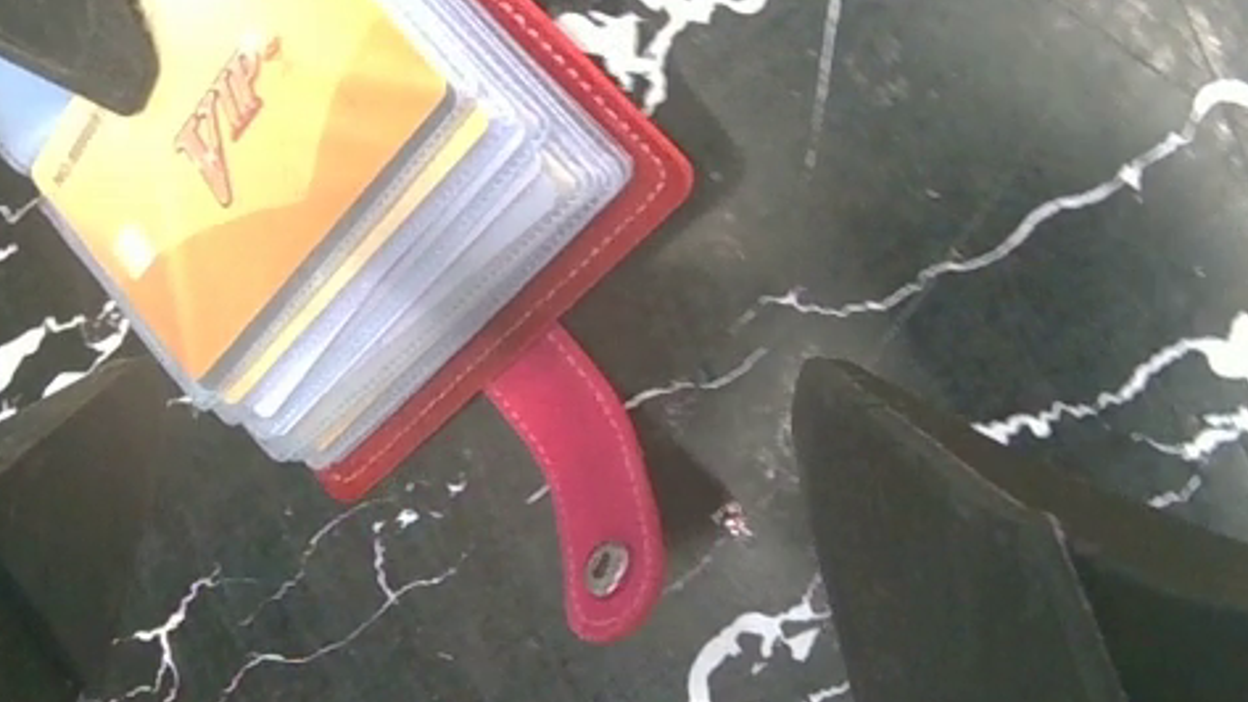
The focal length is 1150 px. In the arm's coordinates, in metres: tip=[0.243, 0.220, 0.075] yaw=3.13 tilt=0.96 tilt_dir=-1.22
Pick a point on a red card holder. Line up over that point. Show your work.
Red card holder: at (523, 362)
Going straight down, the gripper lands at: (633, 342)
Error right in the picture ≈ -0.017 m
Error up in the picture ≈ -0.004 m
Picture right, in the arm's axes = (cos(yaw), sin(yaw)) = (cos(3.13), sin(3.13)) = (-1.000, 0.012)
Picture up, in the arm's axes = (-sin(yaw), cos(yaw)) = (-0.012, -1.000)
Move = error right × picture right + error up × picture up = -0.017 × (-1.000, 0.012) + (-0.004) × (-0.012, -1.000) = (0.017, 0.004) m
Goal = tip + move = (0.243, 0.220) + (0.017, 0.004) = (0.260, 0.224) m
Distance to move = √(0.017² + 0.004²) = 0.017 m
Lined up already (within 0.02 m)? 0.017 < 0.02, so yes
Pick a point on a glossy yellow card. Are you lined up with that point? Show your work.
Glossy yellow card: at (204, 191)
Going straight down, the gripper lands at: (633, 342)
Error right in the picture ≈ -0.065 m
Error up in the picture ≈ 0.026 m
Picture right, in the arm's axes = (cos(yaw), sin(yaw)) = (cos(3.13), sin(3.13)) = (-1.000, 0.012)
Picture up, in the arm's axes = (-sin(yaw), cos(yaw)) = (-0.012, -1.000)
Move = error right × picture right + error up × picture up = -0.065 × (-1.000, 0.012) + 0.026 × (-0.012, -1.000) = (0.065, -0.027) m
Goal = tip + move = (0.243, 0.220) + (0.065, -0.027) = (0.308, 0.193) m
Distance to move = √(0.065² + (-0.027)²) = 0.070 m
Lined up (within 0.02 m)? 0.070 ≥ 0.02, so no
